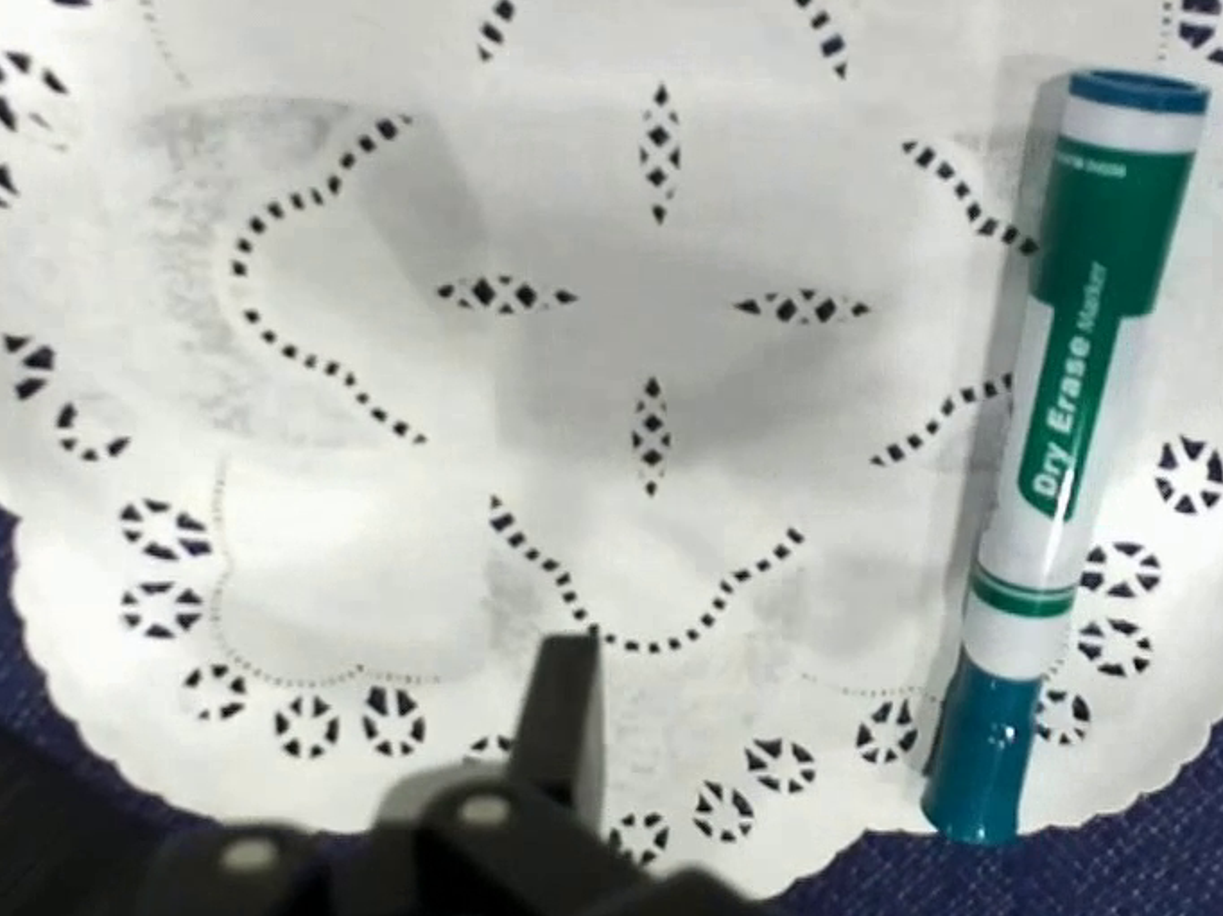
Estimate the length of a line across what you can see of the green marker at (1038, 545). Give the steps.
Physical size ≈ 13.0 cm
Opposite edges: (973, 841), (1143, 74)
Size in pixels = √((1143 - 973)² + (841 - 74)²) = 786 px
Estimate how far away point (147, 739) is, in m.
0.229
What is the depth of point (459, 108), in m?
0.192
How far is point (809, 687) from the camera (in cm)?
23.5
